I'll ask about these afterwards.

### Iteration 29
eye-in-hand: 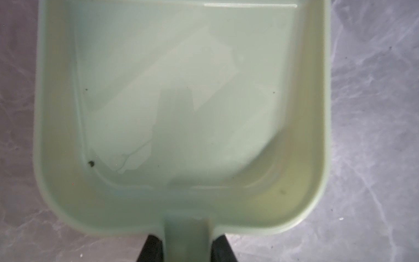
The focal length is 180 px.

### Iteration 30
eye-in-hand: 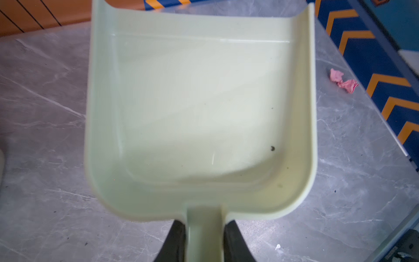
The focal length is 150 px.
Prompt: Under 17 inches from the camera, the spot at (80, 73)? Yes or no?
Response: Yes.

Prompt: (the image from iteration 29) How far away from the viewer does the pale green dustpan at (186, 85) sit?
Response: Approximately 3.7 inches.

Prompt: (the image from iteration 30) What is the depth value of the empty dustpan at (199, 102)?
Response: Roughly 4.4 inches from the viewpoint.

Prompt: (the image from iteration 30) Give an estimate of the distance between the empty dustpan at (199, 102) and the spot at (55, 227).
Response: It comes to 12.7 inches.

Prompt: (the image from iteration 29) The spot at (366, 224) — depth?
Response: 4.9 inches, roughly.

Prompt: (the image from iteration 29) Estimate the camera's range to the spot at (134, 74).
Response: Maybe 3.6 inches.

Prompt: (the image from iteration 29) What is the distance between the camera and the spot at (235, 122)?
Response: Maybe 4.0 inches.

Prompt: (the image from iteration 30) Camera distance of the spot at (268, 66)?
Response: Roughly 4.5 inches.

